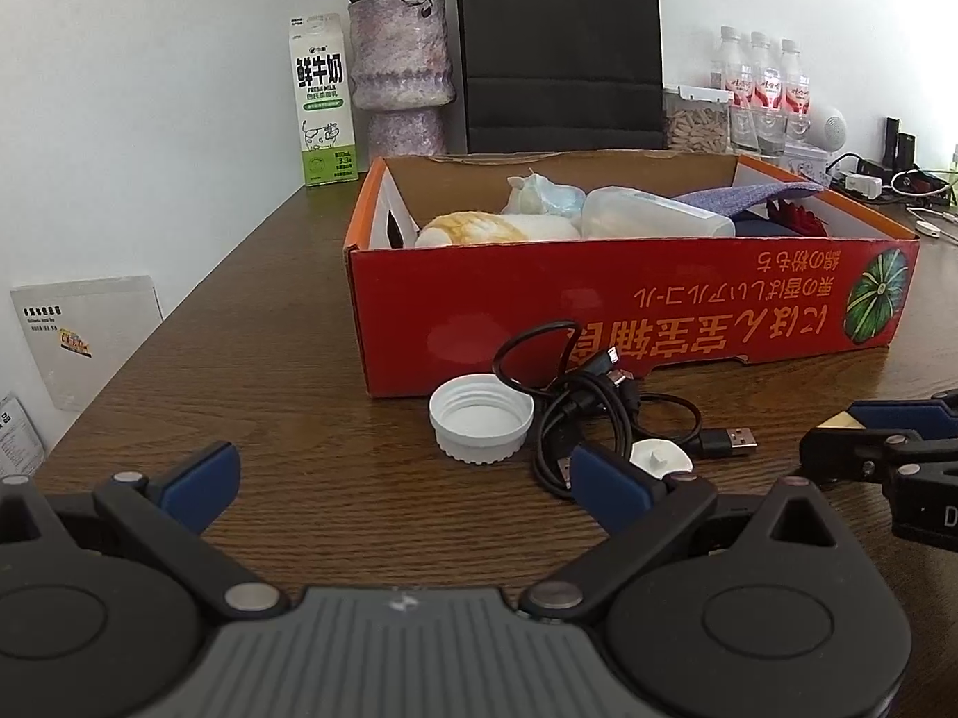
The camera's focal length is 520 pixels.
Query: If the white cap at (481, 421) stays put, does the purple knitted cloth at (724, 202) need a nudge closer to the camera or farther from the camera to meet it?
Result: closer
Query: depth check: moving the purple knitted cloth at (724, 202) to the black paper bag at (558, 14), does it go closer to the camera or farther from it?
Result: farther
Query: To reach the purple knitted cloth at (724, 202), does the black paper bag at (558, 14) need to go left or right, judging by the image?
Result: right
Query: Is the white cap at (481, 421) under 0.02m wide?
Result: no
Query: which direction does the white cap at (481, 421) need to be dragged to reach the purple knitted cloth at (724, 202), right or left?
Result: right
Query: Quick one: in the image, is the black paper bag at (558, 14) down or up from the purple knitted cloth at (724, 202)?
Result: up
